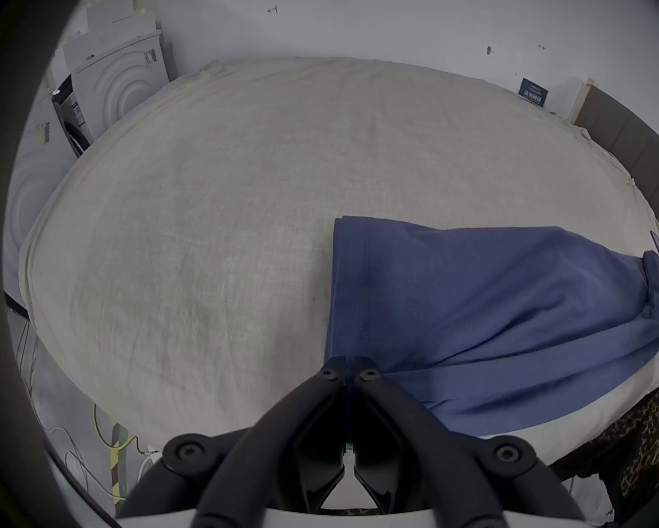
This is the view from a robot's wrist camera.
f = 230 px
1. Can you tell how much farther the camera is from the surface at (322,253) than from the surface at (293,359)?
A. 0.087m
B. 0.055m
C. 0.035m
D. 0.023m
C
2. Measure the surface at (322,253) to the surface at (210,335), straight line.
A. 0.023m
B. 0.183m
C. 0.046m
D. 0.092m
D
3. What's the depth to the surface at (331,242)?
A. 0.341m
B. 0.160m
B
